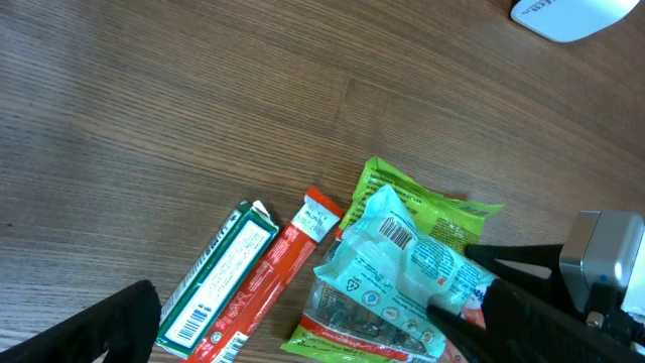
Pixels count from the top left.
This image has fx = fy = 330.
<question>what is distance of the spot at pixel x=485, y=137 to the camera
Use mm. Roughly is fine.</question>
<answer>306 millimetres.</answer>
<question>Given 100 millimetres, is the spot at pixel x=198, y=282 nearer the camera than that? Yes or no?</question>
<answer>No.</answer>
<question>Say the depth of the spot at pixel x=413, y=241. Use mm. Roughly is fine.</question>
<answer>230 millimetres.</answer>
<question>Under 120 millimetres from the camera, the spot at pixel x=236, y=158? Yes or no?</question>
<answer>No.</answer>
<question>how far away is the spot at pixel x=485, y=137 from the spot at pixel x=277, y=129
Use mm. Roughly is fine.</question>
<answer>197 millimetres.</answer>
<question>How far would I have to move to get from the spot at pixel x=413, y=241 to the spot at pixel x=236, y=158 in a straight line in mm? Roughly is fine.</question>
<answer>138 millimetres.</answer>
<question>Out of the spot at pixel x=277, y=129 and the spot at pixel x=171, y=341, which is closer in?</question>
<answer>The spot at pixel x=171, y=341.</answer>
